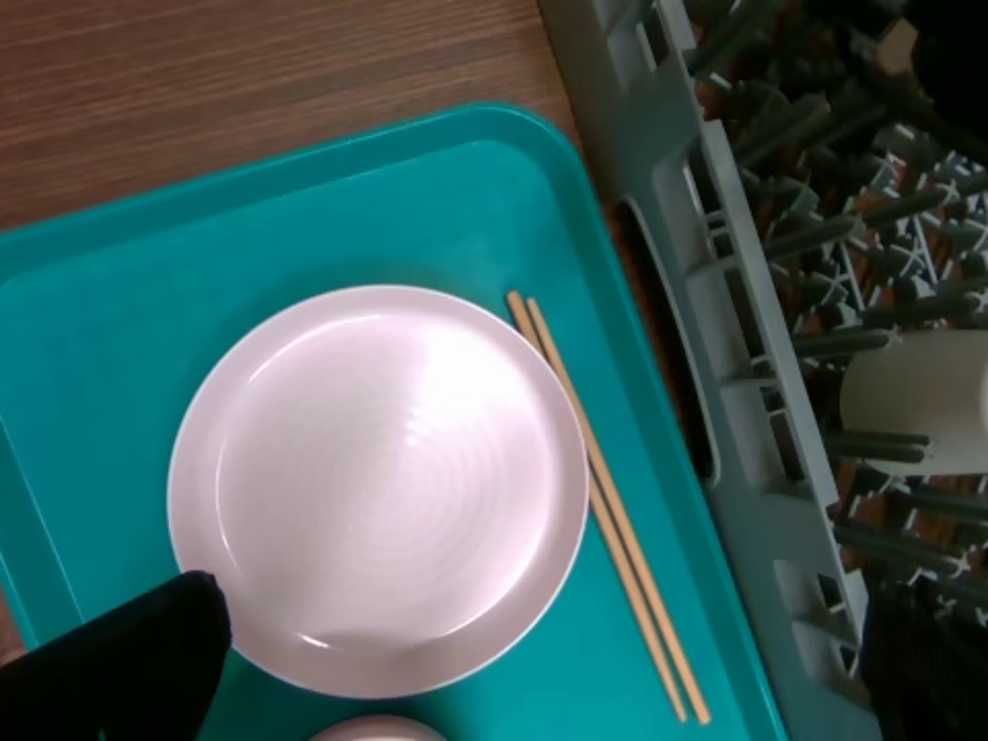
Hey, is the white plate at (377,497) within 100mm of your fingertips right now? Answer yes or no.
no
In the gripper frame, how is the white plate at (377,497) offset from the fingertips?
left: 80mm / down: 121mm / forward: 189mm
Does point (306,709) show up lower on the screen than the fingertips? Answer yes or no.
yes
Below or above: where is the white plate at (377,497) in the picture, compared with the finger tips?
above
